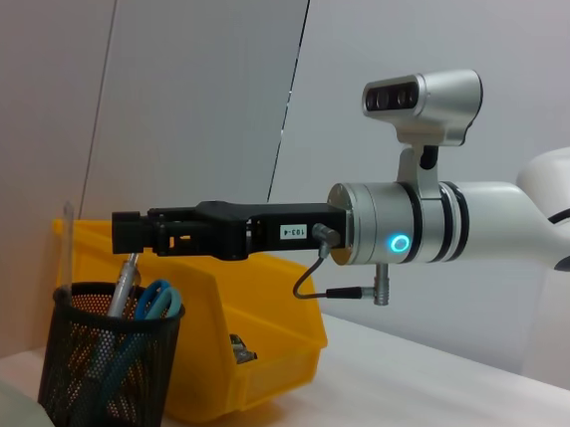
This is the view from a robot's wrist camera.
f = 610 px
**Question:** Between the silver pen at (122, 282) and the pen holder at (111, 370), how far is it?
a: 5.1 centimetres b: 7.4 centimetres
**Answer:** b

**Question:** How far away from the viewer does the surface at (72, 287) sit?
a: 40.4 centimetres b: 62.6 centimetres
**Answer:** a

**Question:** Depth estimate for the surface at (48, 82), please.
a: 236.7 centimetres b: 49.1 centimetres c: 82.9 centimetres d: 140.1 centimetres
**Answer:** b

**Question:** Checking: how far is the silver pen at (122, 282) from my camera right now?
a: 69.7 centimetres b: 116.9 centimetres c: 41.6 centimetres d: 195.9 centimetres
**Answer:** c

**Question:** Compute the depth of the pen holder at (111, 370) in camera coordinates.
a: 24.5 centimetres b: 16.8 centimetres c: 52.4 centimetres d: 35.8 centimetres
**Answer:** d

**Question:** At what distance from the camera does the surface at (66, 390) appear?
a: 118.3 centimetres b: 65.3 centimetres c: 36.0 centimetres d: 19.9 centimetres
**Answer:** c

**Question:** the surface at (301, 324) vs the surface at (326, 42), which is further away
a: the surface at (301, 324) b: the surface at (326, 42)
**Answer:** b

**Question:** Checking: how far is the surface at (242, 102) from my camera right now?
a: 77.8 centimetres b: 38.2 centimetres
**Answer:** a

